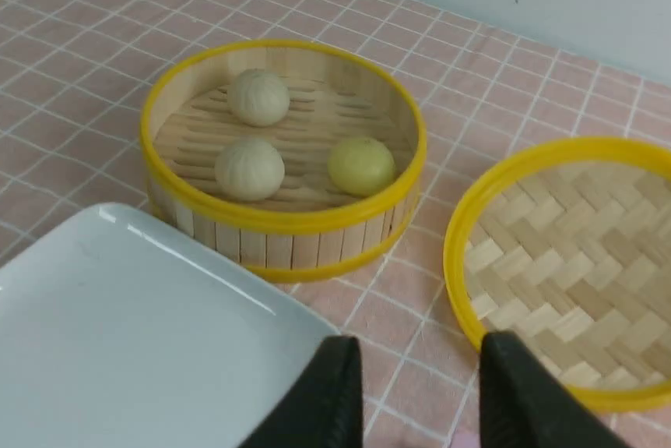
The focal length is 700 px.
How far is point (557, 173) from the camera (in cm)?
59.3
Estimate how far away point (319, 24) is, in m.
0.822
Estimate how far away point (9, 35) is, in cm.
74.2
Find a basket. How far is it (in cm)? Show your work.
Position in the image: (302, 236)
Opposite edges: (145, 161), (423, 161)
Size in the image = 423 - 145 = 278 px
True size ≈ 21.2 cm
Depth = focal length × true size / size in the image = 700 × 21.2 / 278 = 53.4 cm
